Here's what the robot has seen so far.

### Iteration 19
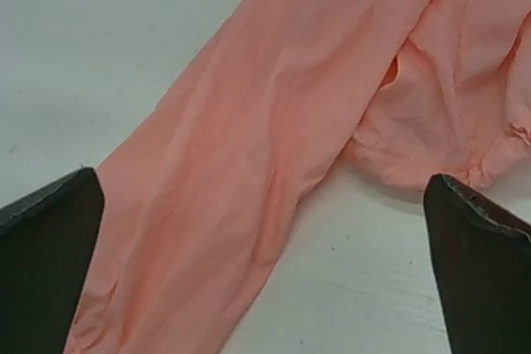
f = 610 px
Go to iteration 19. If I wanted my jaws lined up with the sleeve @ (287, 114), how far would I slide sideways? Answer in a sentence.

Lining my fingers up with the sleeve @ (287, 114) takes a sideways move of 0.6 cm right.


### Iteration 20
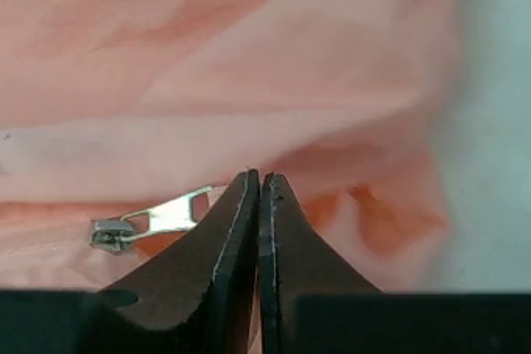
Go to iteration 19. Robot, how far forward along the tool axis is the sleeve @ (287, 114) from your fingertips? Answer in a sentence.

The along-axis distance from the fingertips to the sleeve @ (287, 114) works out to 12.6 cm.

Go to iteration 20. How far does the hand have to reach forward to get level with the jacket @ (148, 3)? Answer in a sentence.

The forward distance from the fingertips along the approach axis to the jacket @ (148, 3) is 11.8 cm.

